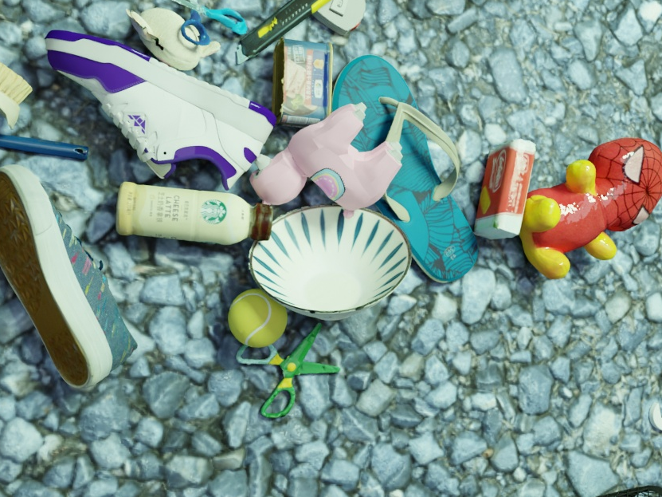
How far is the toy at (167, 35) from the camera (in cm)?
77.9
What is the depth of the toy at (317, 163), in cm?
81.0
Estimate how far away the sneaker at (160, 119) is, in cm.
77.3
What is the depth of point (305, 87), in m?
0.81
